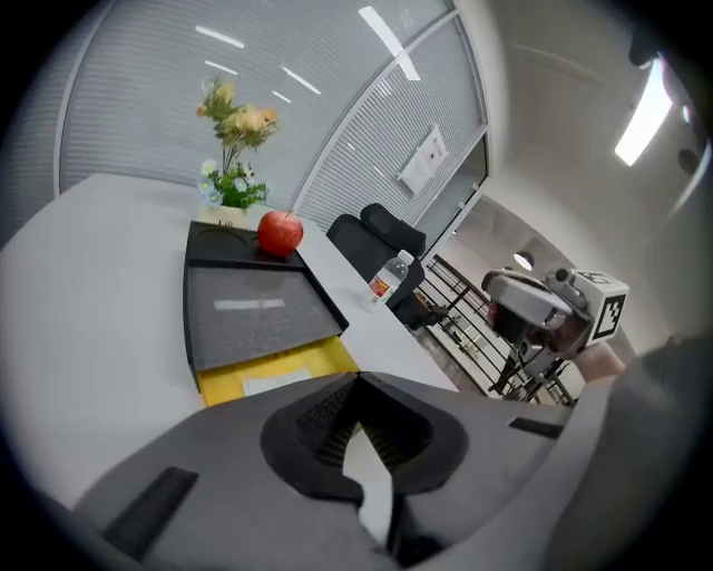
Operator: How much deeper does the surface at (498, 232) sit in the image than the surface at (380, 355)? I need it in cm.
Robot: approx. 248.0 centimeters
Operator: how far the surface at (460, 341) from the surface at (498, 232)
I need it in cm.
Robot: approx. 240.5 centimeters
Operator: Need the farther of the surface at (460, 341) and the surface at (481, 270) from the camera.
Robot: the surface at (481, 270)
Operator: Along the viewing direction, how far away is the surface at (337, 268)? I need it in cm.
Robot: approx. 57.4 centimeters
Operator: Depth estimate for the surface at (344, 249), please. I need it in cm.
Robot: approx. 81.2 centimeters
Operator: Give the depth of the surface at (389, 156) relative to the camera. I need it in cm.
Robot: approx. 86.9 centimeters
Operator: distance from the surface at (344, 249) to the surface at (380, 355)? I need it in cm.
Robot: approx. 58.0 centimeters
